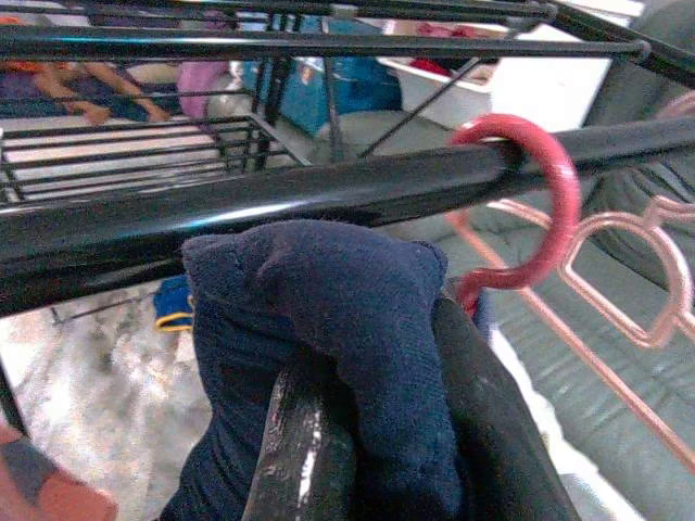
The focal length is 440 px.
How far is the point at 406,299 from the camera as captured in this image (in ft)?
0.198

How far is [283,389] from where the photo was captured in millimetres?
67

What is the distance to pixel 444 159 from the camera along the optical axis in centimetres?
12.0

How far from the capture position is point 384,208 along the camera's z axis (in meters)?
0.115

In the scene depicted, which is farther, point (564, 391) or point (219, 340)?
point (564, 391)

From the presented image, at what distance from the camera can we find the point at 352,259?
0.199 feet

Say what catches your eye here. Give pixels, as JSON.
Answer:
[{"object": "red hanger hook", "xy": [563, 201]}]

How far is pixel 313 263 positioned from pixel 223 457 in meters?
0.076

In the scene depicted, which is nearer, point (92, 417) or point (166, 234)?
point (166, 234)

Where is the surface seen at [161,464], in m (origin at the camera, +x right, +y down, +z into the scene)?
(-0.331, 0.359, 0.758)

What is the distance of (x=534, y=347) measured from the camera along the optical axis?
580mm

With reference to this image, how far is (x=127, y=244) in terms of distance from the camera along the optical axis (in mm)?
97

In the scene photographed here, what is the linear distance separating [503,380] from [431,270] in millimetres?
22

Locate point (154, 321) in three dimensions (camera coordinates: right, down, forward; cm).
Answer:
(-45.1, 14.4, 100.2)

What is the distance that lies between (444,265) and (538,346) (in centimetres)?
55.6

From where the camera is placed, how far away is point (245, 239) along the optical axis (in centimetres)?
7.7

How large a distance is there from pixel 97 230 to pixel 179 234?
18 mm

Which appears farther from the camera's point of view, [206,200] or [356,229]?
[206,200]
